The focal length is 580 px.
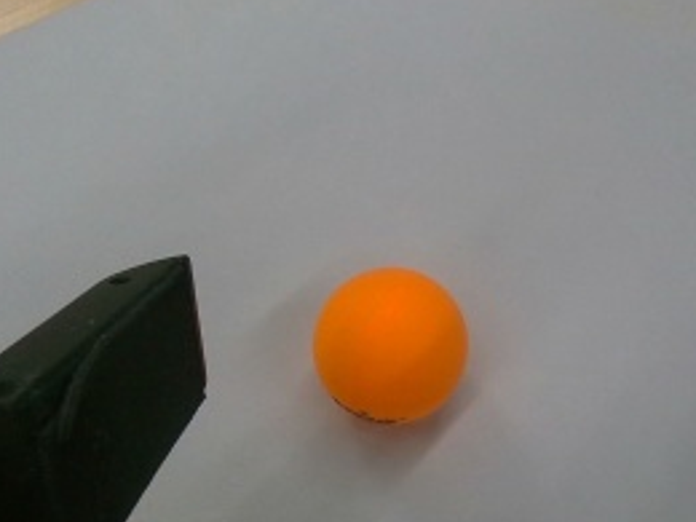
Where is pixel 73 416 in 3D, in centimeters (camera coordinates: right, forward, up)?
(-2.9, 6.6, -1.7)

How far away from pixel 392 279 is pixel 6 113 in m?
0.160

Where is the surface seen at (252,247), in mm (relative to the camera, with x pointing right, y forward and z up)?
(-30, 193, 4)

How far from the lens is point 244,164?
20.9 centimetres

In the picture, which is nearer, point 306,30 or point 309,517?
point 309,517

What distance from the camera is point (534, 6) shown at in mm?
256

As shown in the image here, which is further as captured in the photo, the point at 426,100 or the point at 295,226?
the point at 426,100

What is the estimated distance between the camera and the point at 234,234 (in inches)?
7.67

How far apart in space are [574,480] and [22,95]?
226 mm

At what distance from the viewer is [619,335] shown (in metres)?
0.175

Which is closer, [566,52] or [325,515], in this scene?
[325,515]

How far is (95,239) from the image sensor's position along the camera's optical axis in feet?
0.637

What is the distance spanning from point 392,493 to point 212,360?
2.49 inches

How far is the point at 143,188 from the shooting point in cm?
20.4

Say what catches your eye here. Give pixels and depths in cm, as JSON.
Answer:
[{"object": "small orange ball", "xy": [392, 343], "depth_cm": 13.6}]

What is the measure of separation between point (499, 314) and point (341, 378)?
0.065 m

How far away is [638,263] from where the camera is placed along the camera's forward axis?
18.9cm

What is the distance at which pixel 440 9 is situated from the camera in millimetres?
254
